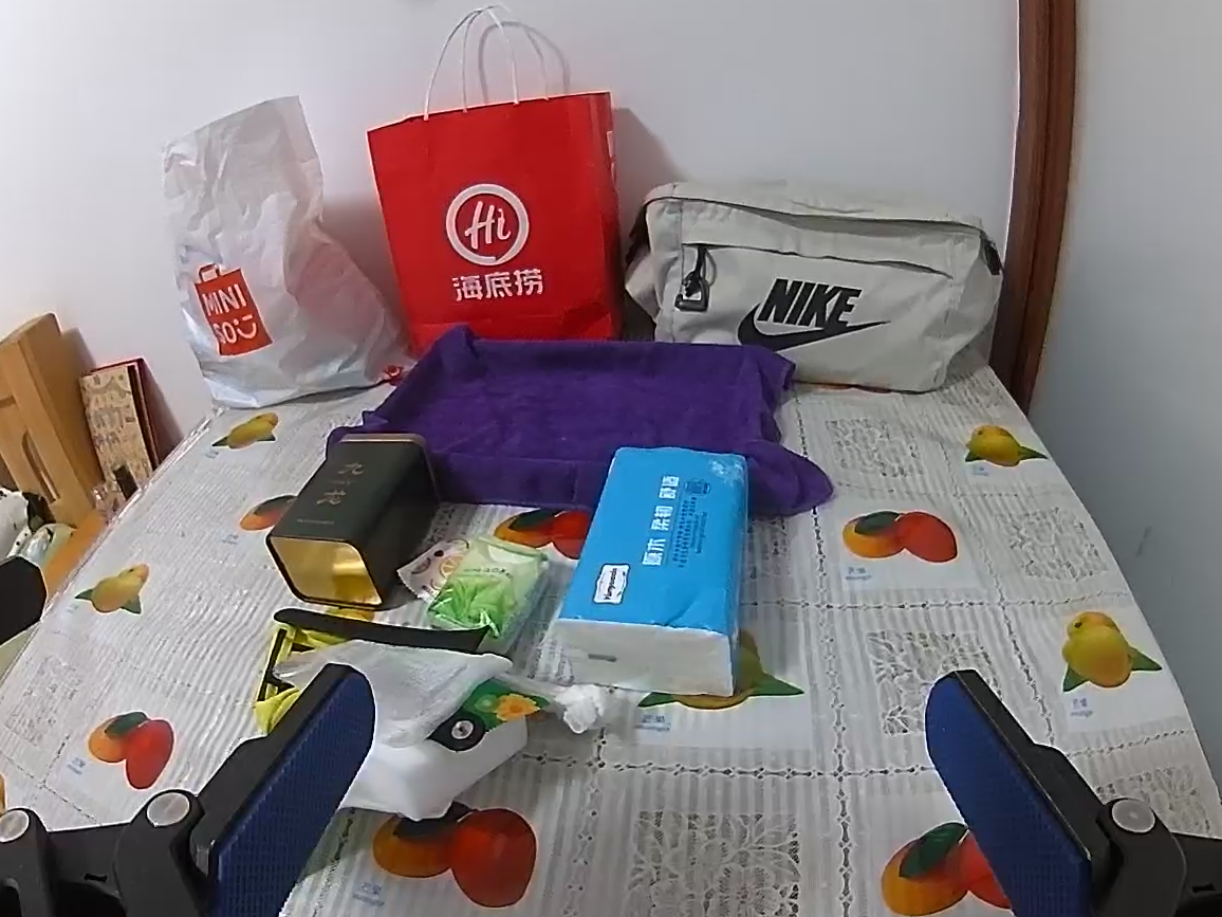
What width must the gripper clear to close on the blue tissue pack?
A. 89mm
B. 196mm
A.
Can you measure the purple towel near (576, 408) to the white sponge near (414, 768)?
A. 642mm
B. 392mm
B.
